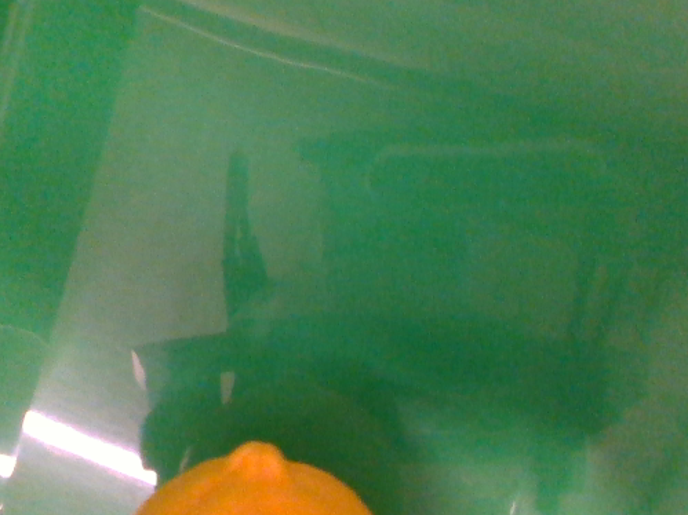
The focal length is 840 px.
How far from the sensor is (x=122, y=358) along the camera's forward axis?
0.552 feet

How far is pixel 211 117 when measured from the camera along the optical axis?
0.163 m

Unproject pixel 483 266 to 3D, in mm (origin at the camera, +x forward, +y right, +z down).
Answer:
(163, 27, 2)

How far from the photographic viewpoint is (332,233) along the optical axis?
164 mm

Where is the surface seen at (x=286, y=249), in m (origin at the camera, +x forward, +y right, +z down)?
(0.165, -0.011, -0.001)

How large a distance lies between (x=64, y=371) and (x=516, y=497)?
93mm

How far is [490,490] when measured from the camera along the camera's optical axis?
0.546ft

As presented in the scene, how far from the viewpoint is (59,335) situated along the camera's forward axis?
16.9cm

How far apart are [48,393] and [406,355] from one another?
0.072 meters

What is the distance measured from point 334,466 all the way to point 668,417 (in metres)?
0.065

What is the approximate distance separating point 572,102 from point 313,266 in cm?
5.8

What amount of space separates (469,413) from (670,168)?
60 mm

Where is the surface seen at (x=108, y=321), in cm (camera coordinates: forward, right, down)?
(16.8, -4.7, 1.3)

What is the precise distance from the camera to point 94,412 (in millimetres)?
170

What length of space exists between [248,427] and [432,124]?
7.0 centimetres

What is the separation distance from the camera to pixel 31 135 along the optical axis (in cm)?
16.5

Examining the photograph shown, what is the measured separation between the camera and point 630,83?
15.9 cm

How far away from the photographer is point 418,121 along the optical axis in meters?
0.161
